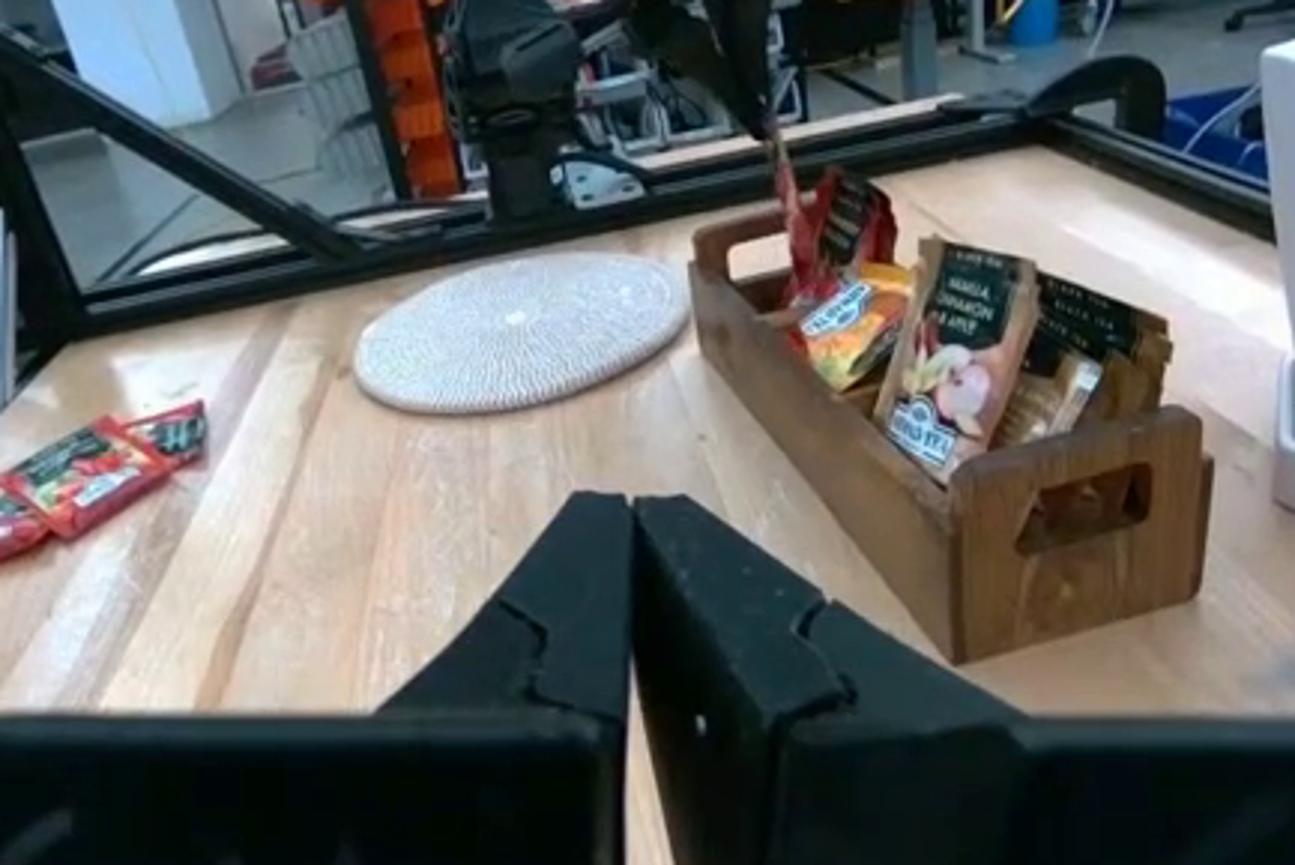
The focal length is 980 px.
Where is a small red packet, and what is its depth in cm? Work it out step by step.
Location: (97, 468)
Edge pixels: (34, 508), (142, 443)
Size in the image = √((142 − 34)² + (508 − 443)²) = 126 px
Physical size ≈ 6.0 cm
Distance from the camera = focal length × physical size ÷ size in the image = 980 × 6.0 ÷ 126 = 46.7 cm
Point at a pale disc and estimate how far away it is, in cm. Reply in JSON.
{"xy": [530, 327], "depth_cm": 56.1}
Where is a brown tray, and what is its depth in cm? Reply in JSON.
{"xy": [1036, 552], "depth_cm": 27.9}
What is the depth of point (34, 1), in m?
4.276
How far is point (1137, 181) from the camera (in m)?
0.596
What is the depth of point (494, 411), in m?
0.489
